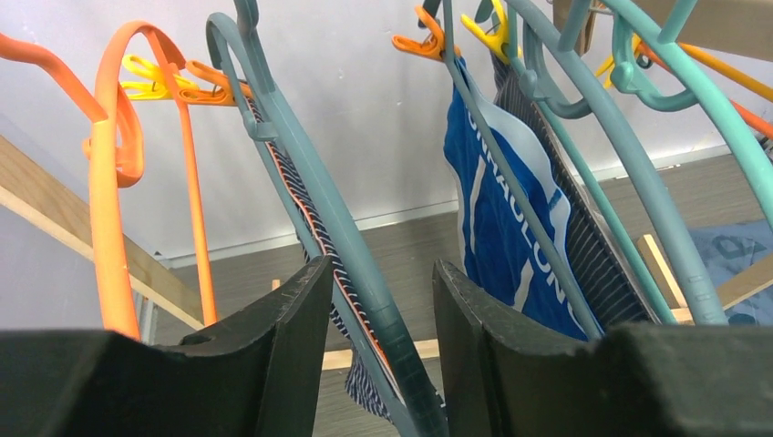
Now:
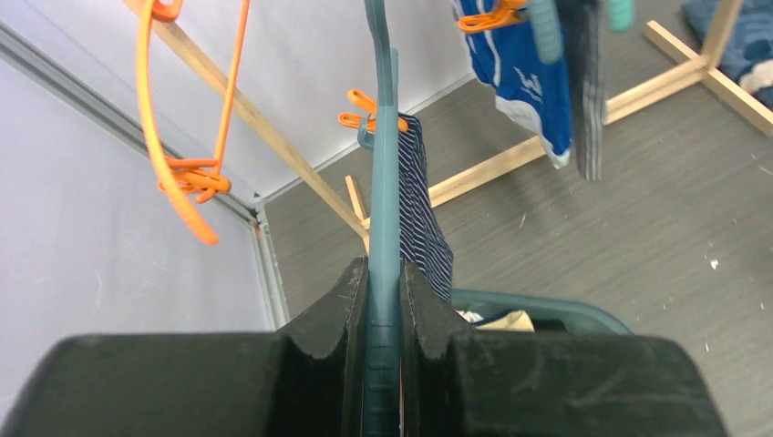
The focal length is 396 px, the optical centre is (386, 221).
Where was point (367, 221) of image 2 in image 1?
hidden
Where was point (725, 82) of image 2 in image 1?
hidden
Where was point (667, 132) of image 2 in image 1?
hidden
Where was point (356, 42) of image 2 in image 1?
[339, 142]
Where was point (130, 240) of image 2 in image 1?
out of view
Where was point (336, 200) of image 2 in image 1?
hidden
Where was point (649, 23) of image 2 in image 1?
[645, 236]
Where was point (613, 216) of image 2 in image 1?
out of view
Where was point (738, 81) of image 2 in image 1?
hidden
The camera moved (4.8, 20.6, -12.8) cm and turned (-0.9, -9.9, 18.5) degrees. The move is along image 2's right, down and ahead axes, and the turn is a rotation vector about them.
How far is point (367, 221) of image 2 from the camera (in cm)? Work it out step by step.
Same point in image 1: hidden, so can't triangulate
Estimated depth ~ 68.5 cm
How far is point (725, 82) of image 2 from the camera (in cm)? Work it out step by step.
Same point in image 1: hidden, so can't triangulate
Estimated depth ~ 57.1 cm
